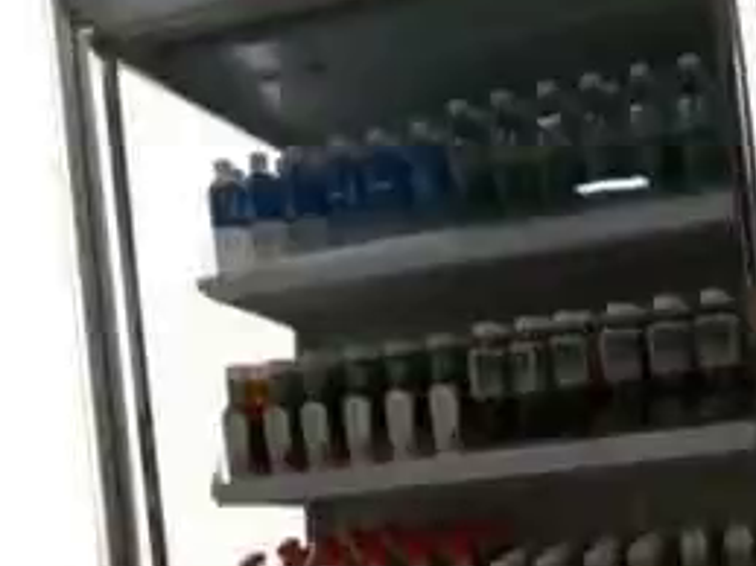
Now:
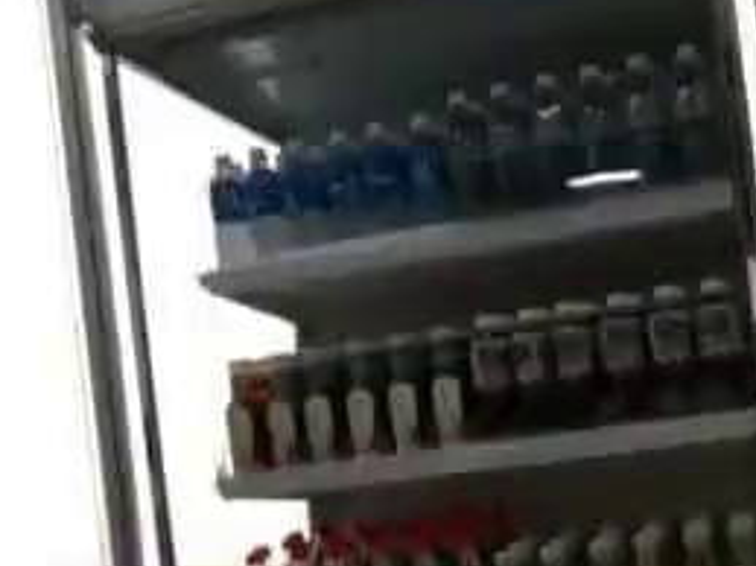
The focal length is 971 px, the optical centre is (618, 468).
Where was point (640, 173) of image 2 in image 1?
[645, 181]
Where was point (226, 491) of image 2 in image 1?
[221, 496]
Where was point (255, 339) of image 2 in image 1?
[253, 344]
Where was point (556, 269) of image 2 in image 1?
[556, 278]
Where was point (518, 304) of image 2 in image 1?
[517, 313]
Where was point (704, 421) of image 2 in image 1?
[704, 433]
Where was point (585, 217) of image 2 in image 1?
[585, 225]
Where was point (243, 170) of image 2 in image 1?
[244, 175]
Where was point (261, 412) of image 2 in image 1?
[257, 417]
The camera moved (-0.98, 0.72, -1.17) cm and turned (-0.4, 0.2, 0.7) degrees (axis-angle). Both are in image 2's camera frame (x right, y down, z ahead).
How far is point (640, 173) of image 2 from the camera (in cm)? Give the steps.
In image 1: (645, 181)
Lens distortion: small
Without the rotation = (645, 181) rotated by (0.4, -0.2, -0.7) degrees = (638, 173)
Disparity in x = 638 − 640 = -2 px, too small to triangulate
Estimated depth ≈ 150.8 cm
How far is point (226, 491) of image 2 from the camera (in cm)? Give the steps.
In image 1: (221, 496)
Lens distortion: small
Without the rotation = (221, 496) rotated by (0.4, -0.2, -0.7) degrees = (217, 494)
Disparity in x = 217 − 226 = -9 px, too small to triangulate
Estimated depth ≈ 159.4 cm
